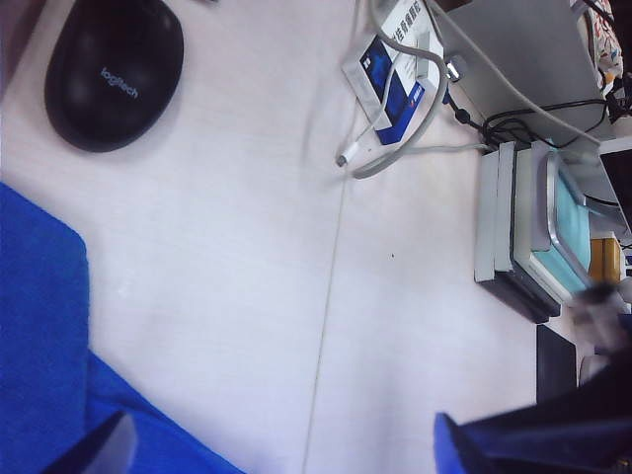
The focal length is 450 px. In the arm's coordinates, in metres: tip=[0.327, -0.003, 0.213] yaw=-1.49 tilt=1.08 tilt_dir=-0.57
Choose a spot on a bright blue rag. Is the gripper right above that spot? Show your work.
Bright blue rag: pixel (60, 390)
Where the gripper would land: (18, 382)
Gap right in the image ≈ 0.018 m
Gap up in the image ≈ -0.003 m
Image right, in the arm's axes = (cos(yaw), sin(yaw)) = (cos(-1.49), sin(-1.49)) = (0.081, -0.997)
Image up, in the arm's axes = (-sin(yaw), cos(yaw)) = (0.997, 0.081)
Move = gap right × image right + gap up × image up = 0.018 × (0.081, -0.997) + (-0.003) × (0.997, 0.081) = (-0.002, -0.018) m
New position = tip + move = (0.327, -0.003) + (-0.002, -0.018) = (0.325, -0.021) m
Distance to move = √((-0.002)² + (-0.018)²) = 0.018 m
Lined up (within 0.02 m)? 0.018 < 0.02, so yes
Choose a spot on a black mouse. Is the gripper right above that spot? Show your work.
Black mouse: pixel (115, 68)
Where the gripper would land: (18, 382)
Gap right in the image ≈ 0.007 m
Gap up in the image ≈ 0.153 m
Image right, in the arm's axes = (cos(yaw), sin(yaw)) = (cos(-1.49), sin(-1.49)) = (0.081, -0.997)
Image up, in the arm's axes = (-sin(yaw), cos(yaw)) = (0.997, 0.081)
Move = gap right × image right + gap up × image up = 0.007 × (0.081, -0.997) + 0.153 × (0.997, 0.081) = (0.153, 0.005) m
New position = tip + move = (0.327, -0.003) + (0.153, 0.005) = (0.480, 0.002) m
Distance to move = √(0.153² + 0.005²) = 0.153 m
Lined up (within 0.02 m)? 0.153 ≥ 0.02, so no
